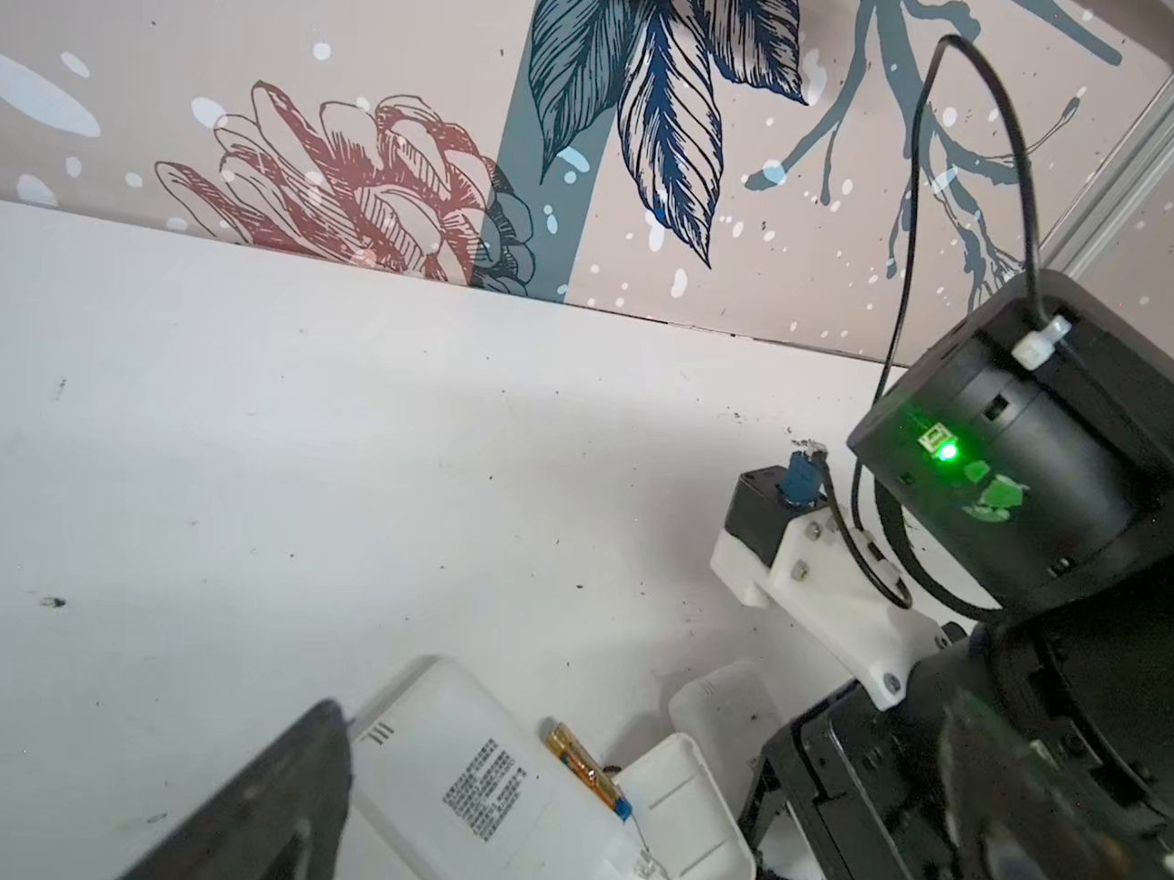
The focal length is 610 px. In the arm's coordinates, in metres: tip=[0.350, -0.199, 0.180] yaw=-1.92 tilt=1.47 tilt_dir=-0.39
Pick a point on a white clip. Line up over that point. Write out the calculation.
White clip: pixel (1034, 350)
Spot straight below the gripper: below the image
Offset right in the image ~ 0.079 m
Offset up in the image ~ 0.071 m
Image right, in the arm's axes = (cos(yaw), sin(yaw)) = (cos(-1.92), sin(-1.92)) = (-0.342, -0.940)
Image up, in the arm's axes = (-sin(yaw), cos(yaw)) = (0.940, -0.342)
Move = offset right * image right + offset up * image up = 0.079 * (-0.342, -0.940) + 0.071 * (0.940, -0.342) = (0.040, -0.099) m
Goal = tip + move = (0.350, -0.199) + (0.040, -0.099) = (0.390, -0.298) m
Distance to move = sqrt(0.040**2 + (-0.099)**2) = 0.107 m
Lined up before the move (within 0.02 m)? 0.107 >= 0.02, so no
